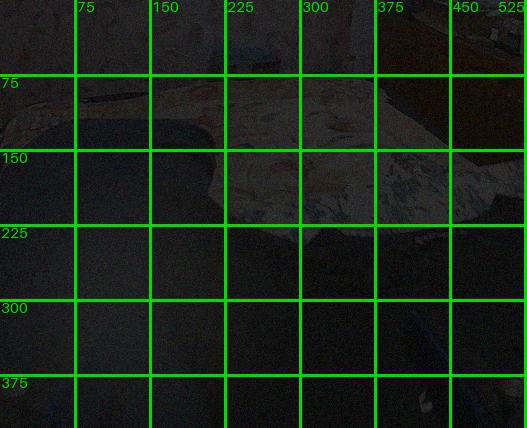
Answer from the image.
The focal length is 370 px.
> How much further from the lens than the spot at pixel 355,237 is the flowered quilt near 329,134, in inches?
30.0 inches
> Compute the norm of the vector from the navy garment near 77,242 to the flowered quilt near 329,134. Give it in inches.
38.2 inches
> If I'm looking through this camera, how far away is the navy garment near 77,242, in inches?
7.1 inches
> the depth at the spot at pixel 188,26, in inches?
69.0 inches
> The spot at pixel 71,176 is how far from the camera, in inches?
7.9 inches
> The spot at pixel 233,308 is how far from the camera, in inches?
7.0 inches
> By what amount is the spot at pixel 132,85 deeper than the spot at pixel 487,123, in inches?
17.4 inches
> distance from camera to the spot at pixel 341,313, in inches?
9.2 inches
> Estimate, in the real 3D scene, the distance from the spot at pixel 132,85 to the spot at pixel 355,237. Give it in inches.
73.9 inches
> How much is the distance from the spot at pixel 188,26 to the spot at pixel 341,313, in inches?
75.0 inches
